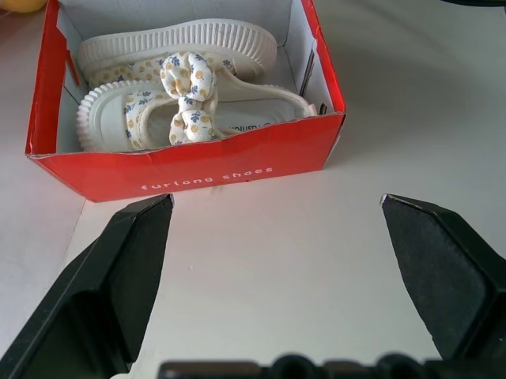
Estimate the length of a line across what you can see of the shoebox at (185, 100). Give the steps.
Real size ≈ 19.3 cm
Endpoints: (33, 100), (343, 100)
Size in pixels = 343 − 33 = 310 px
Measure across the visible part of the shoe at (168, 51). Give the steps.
Real size ≈ 15.4 cm
Endpoints: (78, 57), (276, 46)
Size in pixels = √((276 − 78)² + (57 − 46)²) = 198 px
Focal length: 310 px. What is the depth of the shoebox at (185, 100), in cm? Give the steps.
Depth = focal length × real size ÷ size in pixels = 310 × 19.3 ÷ 310 = 19.3 cm
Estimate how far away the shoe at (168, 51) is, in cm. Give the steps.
Depth = focal length × real size ÷ size in pixels = 310 × 15.4 ÷ 198 = 24.1 cm
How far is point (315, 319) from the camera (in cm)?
21.3
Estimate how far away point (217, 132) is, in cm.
21.0
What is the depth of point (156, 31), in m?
0.233
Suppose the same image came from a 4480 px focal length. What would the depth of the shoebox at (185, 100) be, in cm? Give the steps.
Depth = focal length × real size ÷ size in pixels = 4480 × 19.3 ÷ 310 = 278.9 cm
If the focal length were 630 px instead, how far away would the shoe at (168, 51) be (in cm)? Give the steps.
Depth = focal length × real size ÷ size in pixels = 630 × 15.4 ÷ 198 = 49.0 cm
